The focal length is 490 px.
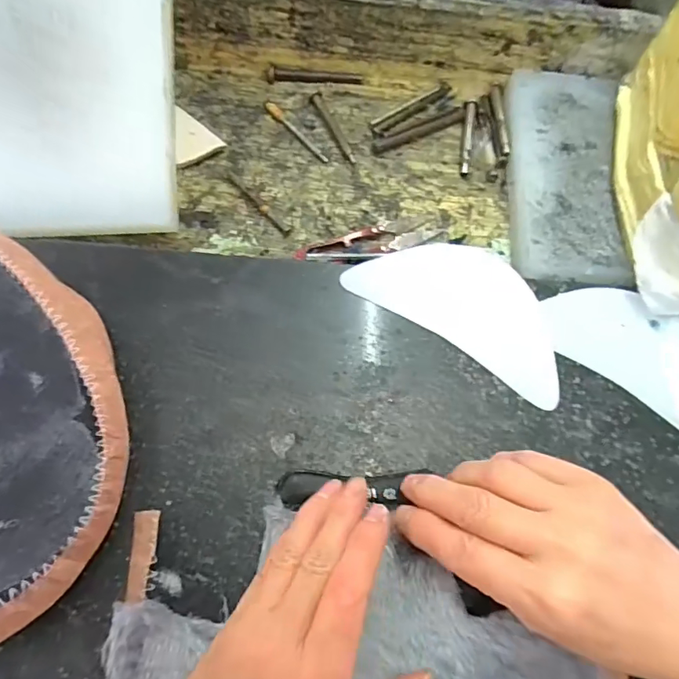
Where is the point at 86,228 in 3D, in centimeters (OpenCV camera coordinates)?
(-18.6, -8.1, 35.9)

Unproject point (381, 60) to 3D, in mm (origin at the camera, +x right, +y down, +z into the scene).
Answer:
(37, -243, 426)

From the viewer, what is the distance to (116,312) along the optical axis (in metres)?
0.304

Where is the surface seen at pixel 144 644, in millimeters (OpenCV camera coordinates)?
(-86, 134, 216)

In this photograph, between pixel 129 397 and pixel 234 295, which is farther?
pixel 234 295

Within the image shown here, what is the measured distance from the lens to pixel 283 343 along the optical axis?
0.302 metres

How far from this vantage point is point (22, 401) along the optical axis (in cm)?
24.5

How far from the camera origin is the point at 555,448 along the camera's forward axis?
288 mm

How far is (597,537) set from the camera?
194 mm

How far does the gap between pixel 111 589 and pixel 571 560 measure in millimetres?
214

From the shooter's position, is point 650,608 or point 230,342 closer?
point 650,608

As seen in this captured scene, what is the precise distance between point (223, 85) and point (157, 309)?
0.240 m

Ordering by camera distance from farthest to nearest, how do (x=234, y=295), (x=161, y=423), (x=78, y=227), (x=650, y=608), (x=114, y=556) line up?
(x=78, y=227), (x=234, y=295), (x=161, y=423), (x=114, y=556), (x=650, y=608)

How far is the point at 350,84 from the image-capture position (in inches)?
17.33

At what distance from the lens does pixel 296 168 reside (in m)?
0.396

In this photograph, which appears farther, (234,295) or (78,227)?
(78,227)

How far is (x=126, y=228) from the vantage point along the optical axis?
1.197 ft

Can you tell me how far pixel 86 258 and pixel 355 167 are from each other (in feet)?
0.705

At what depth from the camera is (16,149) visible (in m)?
0.341

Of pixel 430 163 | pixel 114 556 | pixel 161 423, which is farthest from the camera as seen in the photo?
pixel 430 163

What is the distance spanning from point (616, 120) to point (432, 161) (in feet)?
0.483

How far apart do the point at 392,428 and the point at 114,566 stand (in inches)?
6.40

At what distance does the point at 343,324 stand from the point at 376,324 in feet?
0.072
